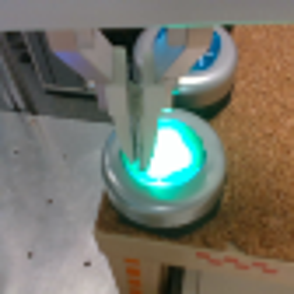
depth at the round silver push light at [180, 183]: 0.182 m
